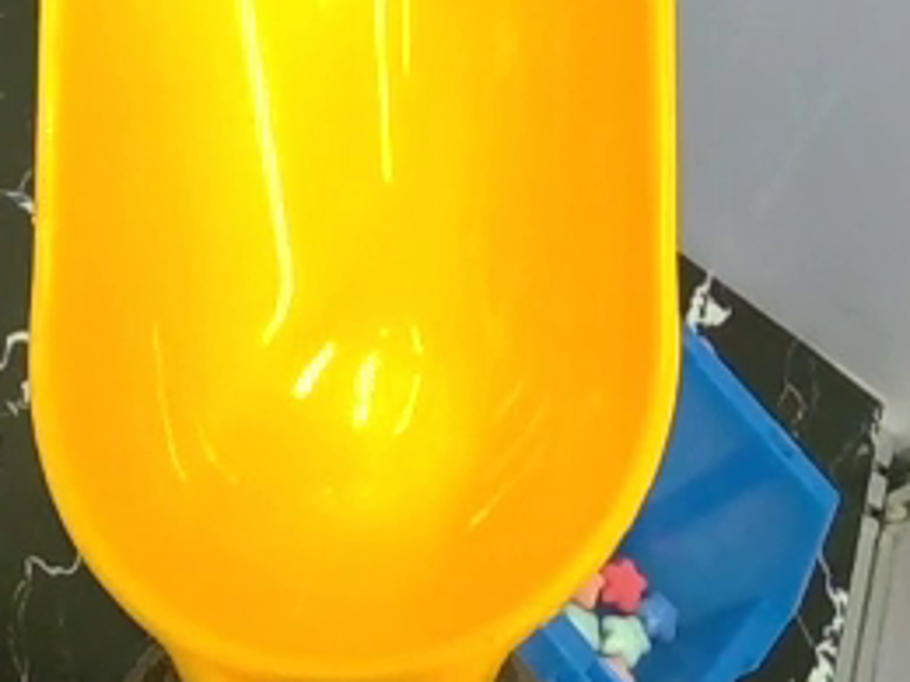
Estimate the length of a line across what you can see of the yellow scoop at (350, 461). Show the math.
Physical span ≈ 5.0 cm
Opposite edges: (43, 461), (656, 461)
Span in the image = 656 − 43 = 613 px
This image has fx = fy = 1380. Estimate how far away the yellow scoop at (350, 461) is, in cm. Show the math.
Distance = focal length × physical span / span in the image = 1380 × 5.0 / 613 = 11.3 cm
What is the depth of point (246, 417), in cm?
12.0
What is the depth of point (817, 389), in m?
0.730
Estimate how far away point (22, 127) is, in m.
0.561
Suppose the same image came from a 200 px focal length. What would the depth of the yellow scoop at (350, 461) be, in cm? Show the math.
Distance = focal length × physical span / span in the image = 200 × 5.0 / 613 = 1.6 cm
